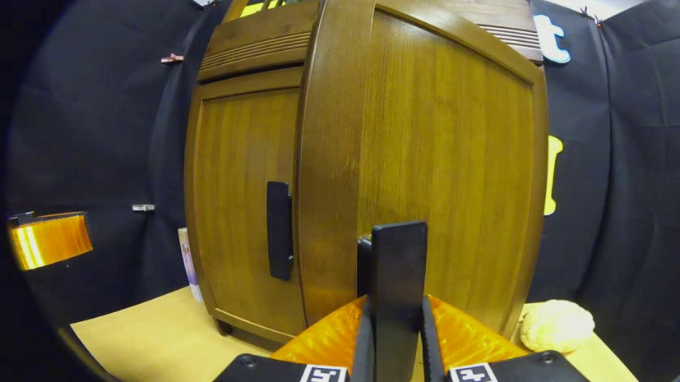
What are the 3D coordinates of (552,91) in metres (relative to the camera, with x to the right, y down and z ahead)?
(0.742, -0.411, 0.656)

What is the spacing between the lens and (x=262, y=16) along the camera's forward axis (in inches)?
13.67

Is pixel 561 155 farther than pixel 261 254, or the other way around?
pixel 561 155

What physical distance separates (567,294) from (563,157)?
26.03 inches

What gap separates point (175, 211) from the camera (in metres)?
0.871

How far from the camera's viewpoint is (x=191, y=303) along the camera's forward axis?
58.5 centimetres

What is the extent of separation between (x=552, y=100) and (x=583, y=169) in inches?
12.47

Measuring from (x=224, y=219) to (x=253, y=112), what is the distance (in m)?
0.187

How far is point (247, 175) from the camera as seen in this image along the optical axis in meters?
0.363

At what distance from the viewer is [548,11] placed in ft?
2.001

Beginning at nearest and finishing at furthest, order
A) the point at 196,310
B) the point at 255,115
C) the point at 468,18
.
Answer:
the point at 468,18 → the point at 255,115 → the point at 196,310

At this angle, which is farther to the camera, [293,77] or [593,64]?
[593,64]

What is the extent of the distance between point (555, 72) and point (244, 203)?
108.9 cm

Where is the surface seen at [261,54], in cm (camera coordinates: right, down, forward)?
(-13.1, -22.9, 34.2)

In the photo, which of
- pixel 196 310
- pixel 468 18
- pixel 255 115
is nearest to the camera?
pixel 468 18

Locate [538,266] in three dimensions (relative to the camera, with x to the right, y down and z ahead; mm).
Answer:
(721, 341, 743)

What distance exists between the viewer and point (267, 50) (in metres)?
0.339

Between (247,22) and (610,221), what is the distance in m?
1.275

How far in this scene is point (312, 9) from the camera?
317 millimetres

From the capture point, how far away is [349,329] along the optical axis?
10.4 cm

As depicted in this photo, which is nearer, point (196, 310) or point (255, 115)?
point (255, 115)

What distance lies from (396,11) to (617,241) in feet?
3.550

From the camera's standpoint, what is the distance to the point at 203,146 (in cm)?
38.7
